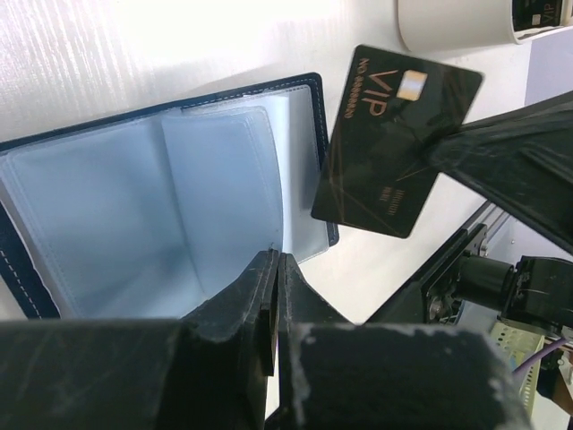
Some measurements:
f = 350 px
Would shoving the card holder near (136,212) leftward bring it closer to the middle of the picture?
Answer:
no
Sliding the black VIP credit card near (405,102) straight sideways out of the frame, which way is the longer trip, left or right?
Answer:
left
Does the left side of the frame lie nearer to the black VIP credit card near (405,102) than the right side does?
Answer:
no
